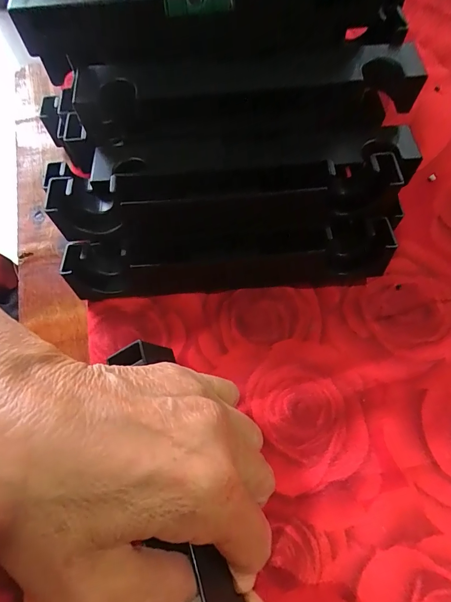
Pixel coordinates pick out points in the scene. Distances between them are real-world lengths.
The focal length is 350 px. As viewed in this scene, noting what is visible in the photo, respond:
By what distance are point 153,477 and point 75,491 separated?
0.023 m

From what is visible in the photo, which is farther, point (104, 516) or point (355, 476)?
point (355, 476)

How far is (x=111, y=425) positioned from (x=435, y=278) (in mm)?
214

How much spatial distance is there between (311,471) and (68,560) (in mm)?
124

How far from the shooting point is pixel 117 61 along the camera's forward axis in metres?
0.187

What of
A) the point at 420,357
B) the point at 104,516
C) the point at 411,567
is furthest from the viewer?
the point at 420,357

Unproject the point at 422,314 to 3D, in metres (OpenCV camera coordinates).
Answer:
(0.122, 0.008, 0.216)

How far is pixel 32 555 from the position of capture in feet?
0.329

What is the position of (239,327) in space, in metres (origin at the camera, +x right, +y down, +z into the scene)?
(0.009, 0.016, 0.218)

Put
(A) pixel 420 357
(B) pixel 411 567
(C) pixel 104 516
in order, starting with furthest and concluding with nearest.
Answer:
1. (A) pixel 420 357
2. (B) pixel 411 567
3. (C) pixel 104 516

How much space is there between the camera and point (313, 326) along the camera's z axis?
217mm

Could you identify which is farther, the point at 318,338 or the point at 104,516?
the point at 318,338

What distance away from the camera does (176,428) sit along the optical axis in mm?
126

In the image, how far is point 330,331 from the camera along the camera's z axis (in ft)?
0.701

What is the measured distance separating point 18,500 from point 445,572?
189 millimetres

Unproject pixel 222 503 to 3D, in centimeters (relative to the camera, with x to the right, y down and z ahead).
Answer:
(-0.1, 6.7, 11.6)

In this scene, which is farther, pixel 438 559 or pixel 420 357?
pixel 420 357

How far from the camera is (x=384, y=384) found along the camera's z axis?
7.79 inches

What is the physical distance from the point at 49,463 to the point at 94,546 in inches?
1.14

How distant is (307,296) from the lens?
0.742ft

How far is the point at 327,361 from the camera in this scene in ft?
0.678

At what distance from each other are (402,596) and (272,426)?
3.55 inches

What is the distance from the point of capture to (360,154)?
21.2 cm
